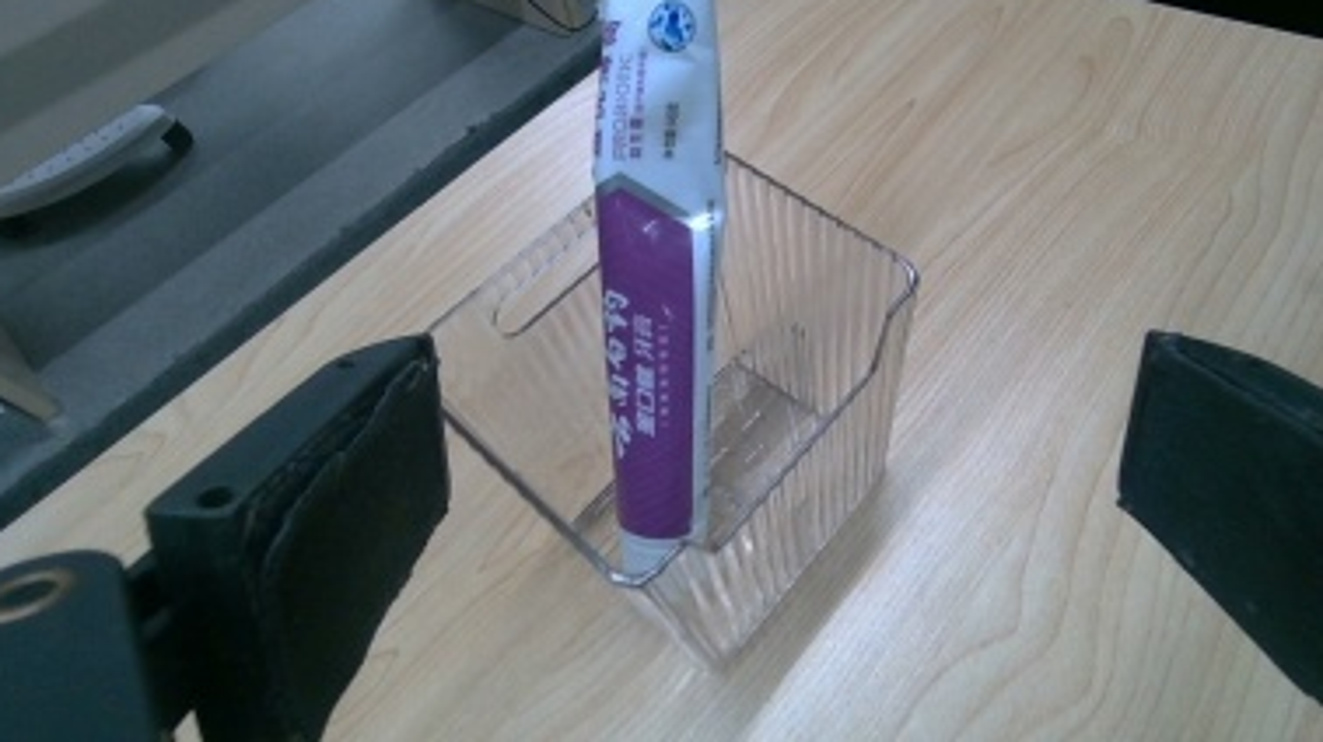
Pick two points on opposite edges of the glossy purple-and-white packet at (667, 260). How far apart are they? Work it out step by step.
True size ≈ 3.3 cm
Edge pixels: (600, 263), (716, 258)
Size in the image = √((716 - 600)² + (263 - 258)²) = 116 px
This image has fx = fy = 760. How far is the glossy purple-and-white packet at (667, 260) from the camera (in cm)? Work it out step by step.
Depth = focal length × true size / size in the image = 760 × 3.3 / 116 = 21.6 cm
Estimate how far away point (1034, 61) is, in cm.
40.2
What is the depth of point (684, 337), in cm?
22.1
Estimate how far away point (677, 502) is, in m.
0.235
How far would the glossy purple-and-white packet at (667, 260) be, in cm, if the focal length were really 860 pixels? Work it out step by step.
Depth = focal length × true size / size in the image = 860 × 3.3 / 116 = 24.5 cm
